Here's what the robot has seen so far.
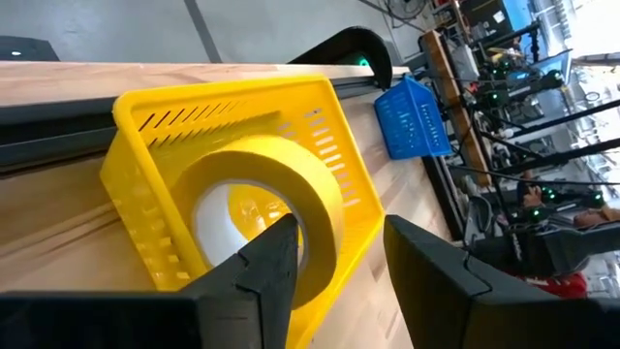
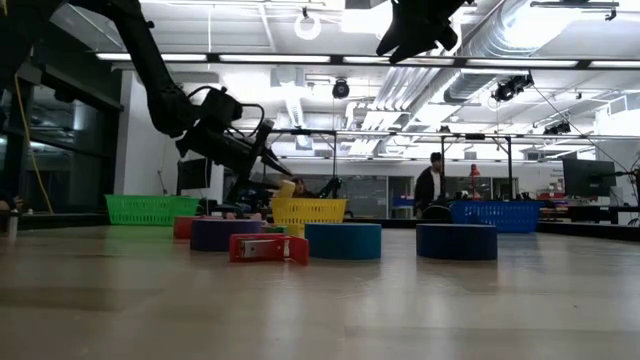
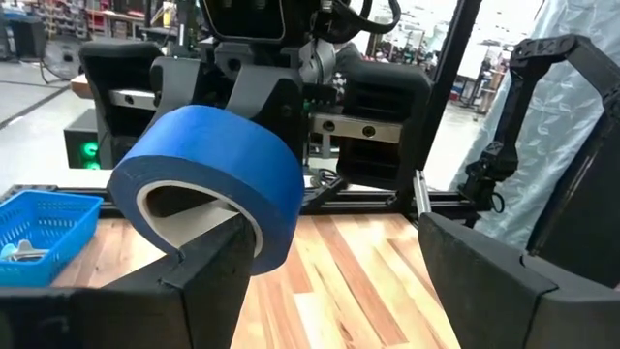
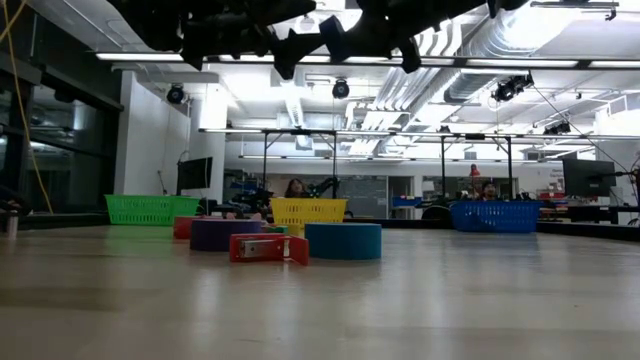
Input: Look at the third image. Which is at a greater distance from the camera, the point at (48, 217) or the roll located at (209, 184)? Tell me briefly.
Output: The point at (48, 217), I'd say.
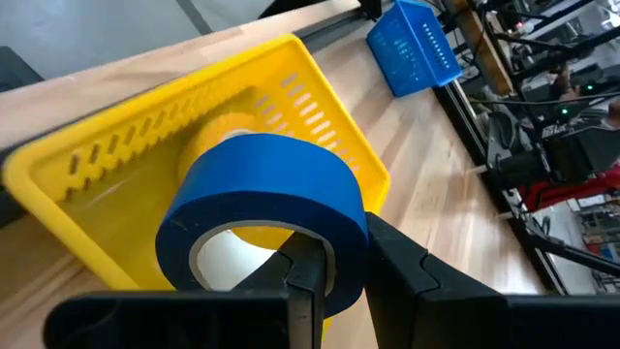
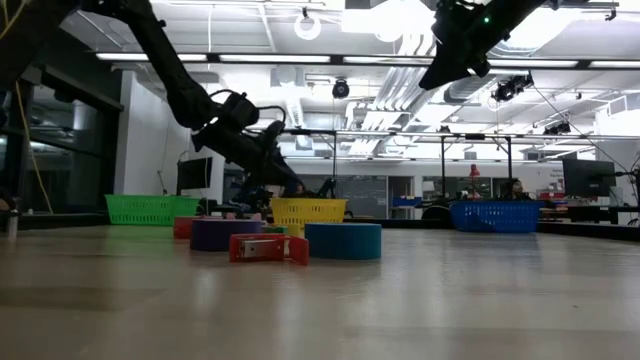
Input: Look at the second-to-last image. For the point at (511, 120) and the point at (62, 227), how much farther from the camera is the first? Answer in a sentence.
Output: The point at (511, 120) is 61.1 cm farther back.
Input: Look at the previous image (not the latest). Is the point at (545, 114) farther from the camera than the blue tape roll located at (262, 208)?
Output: Yes
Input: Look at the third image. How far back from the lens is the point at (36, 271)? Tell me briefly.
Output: Depth: 36.2 cm.
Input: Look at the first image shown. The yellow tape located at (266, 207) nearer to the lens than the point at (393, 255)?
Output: No
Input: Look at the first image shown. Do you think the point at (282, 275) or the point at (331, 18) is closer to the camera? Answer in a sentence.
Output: The point at (282, 275) sits closer.
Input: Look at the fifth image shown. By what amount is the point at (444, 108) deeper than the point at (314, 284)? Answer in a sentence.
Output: The gap is 48.0 cm.
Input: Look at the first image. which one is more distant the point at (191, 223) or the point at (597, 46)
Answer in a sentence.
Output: My answer is the point at (597, 46).
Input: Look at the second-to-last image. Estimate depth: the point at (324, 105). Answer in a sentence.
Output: It's roughly 19.3 cm from the lens.
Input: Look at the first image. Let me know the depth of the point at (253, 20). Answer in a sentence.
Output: It's roughly 180.8 cm from the lens.
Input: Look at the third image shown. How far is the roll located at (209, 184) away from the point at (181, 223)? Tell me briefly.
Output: Somewhere around 3.5 cm.
